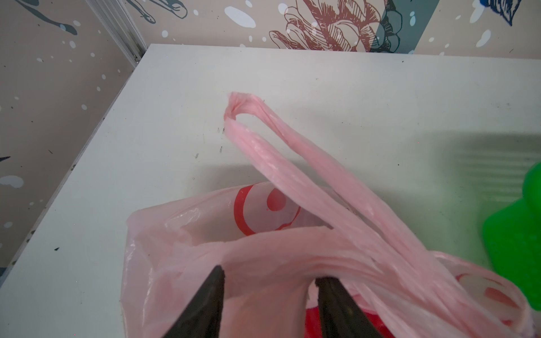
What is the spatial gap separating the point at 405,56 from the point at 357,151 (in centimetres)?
25.2

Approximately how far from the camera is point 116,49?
441 mm

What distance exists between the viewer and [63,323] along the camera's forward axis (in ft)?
0.738

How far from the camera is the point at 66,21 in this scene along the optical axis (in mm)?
346

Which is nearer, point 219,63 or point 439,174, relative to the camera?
point 439,174

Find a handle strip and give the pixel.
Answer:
(272,257)

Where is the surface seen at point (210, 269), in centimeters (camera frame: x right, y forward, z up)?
(-4.2, 13.7, -7.0)

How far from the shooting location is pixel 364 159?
0.295 meters

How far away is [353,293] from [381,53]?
1.502 ft

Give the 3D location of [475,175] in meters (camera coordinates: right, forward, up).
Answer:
(0.298, 0.275, -0.014)

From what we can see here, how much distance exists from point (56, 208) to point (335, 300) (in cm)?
41.1

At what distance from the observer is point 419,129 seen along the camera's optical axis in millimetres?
314

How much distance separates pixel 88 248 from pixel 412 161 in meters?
0.480

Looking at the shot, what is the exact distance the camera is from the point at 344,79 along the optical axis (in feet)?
1.218

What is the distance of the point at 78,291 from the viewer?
239mm

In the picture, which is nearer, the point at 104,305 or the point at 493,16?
the point at 104,305

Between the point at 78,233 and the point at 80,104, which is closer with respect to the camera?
the point at 78,233

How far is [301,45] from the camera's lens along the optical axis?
1.399 ft
